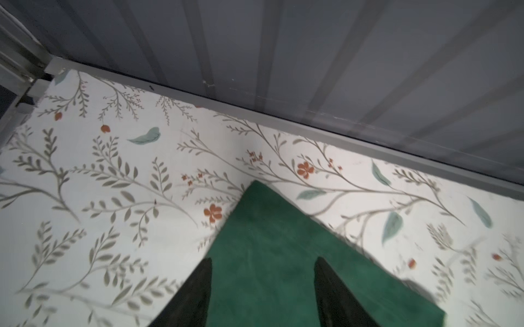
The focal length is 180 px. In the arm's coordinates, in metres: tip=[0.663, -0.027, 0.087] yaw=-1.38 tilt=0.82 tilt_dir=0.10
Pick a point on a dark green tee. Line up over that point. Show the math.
Dark green tee: pixel (270, 243)
Going straight down, the gripper lands at: (253, 257)
Gap right in the image ≈ 0.014 m
Gap up in the image ≈ 0.010 m
Image right, in the arm's axes = (cos(yaw), sin(yaw)) = (cos(-1.38), sin(-1.38)) = (0.190, -0.982)
Image up, in the arm's axes = (-sin(yaw), cos(yaw)) = (0.982, 0.190)
Move = gap right * image right + gap up * image up = 0.014 * (0.190, -0.982) + 0.010 * (0.982, 0.190) = (0.012, -0.012) m
Target = tip + move = (0.663, -0.027) + (0.012, -0.012) = (0.675, -0.039) m
Distance to move = sqrt(0.012^2 + (-0.012)^2) = 0.017 m
Lined up to begin with (within 0.02 m)? 0.017 < 0.02, so yes
